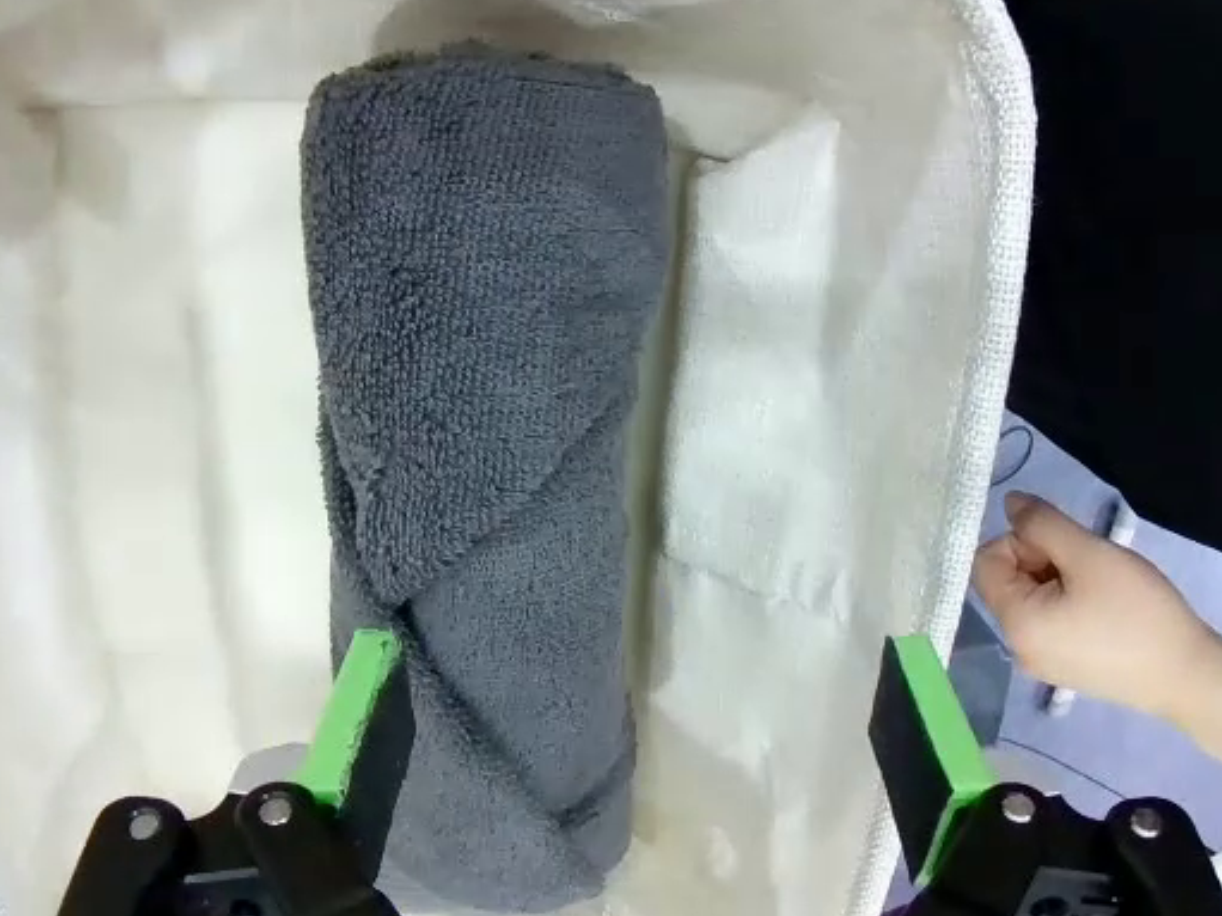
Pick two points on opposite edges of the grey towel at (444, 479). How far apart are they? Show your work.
True size: about 6.6 cm
Opposite edges: (326, 479), (622, 479)
Size in the image = 622 - 326 = 296 px
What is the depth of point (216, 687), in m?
0.246
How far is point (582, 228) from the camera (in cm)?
16.4
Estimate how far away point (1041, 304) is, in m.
0.376
